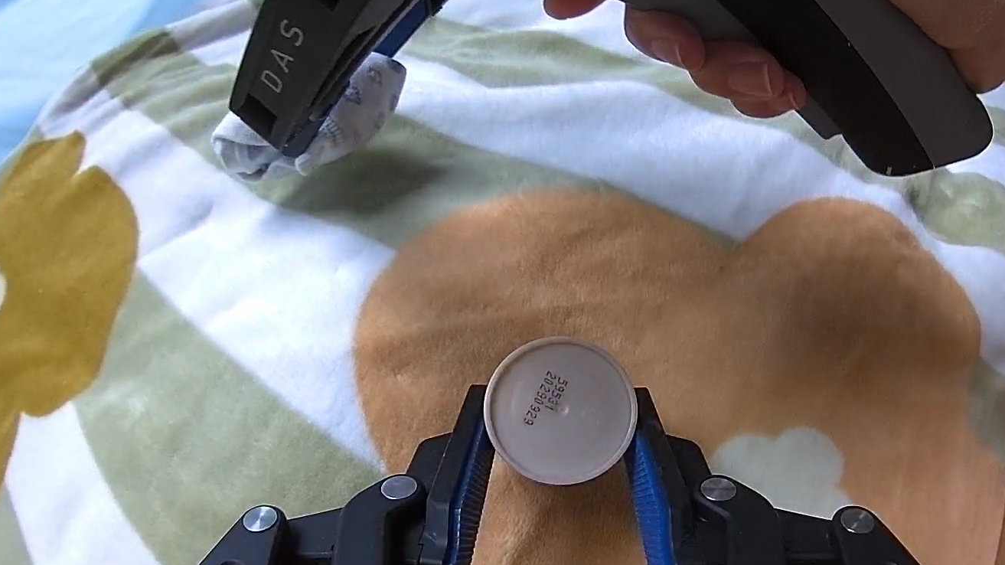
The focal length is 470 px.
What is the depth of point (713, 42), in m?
0.095
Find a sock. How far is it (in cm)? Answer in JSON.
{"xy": [351, 119], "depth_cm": 15.6}
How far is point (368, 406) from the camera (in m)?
0.127
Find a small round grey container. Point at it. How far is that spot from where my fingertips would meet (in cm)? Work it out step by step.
Where the fingertips would meet: at (559, 405), depth ≈ 13.1 cm
Small round grey container: at (559, 410), depth ≈ 10.0 cm
Ahead = object depth - fingertip depth = 10.0 - 13.1 = -3.1 cm
Right of the fingertips ≈ 0.0 cm
Down from the fingertips ≈ -0.7 cm
Total distance = √(ahead² + right² + down²) = √((-3.1)² + 0.0² + (-0.7)²) = 3.2 cm
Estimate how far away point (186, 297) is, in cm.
14.6
